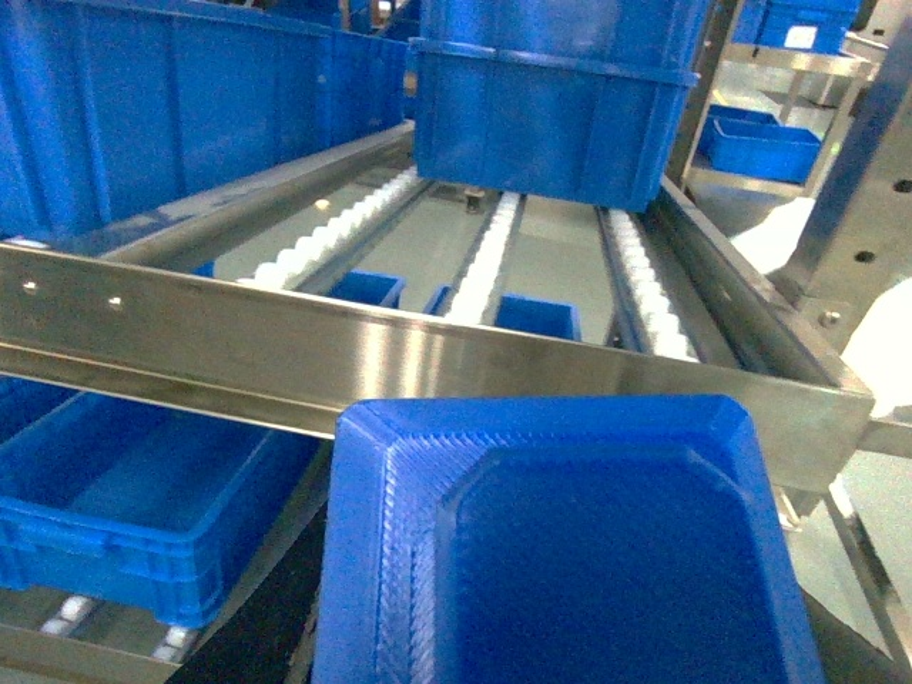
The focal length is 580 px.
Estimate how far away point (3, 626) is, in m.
0.675
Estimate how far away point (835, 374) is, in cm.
32.9
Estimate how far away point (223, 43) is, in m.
0.519
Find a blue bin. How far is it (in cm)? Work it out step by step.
Pixel: (543, 502)
Edges: (327, 540), (783, 540)
Apparent span = 783 - 327 = 456 px
Actual span ~ 5.2 cm
Distance from the camera = focal length * actual span / apparent span = 580 * 5.2 / 456 = 6.6 cm
